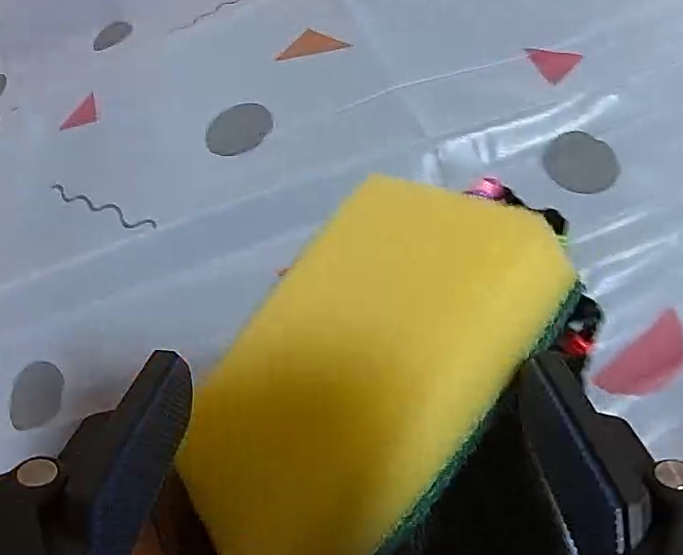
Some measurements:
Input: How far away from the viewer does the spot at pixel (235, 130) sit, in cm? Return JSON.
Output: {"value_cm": 24.0}
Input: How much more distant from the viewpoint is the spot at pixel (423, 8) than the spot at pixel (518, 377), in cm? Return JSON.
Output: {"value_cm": 13.5}
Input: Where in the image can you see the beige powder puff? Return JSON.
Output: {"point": null}
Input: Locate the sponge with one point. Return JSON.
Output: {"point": [366, 391]}
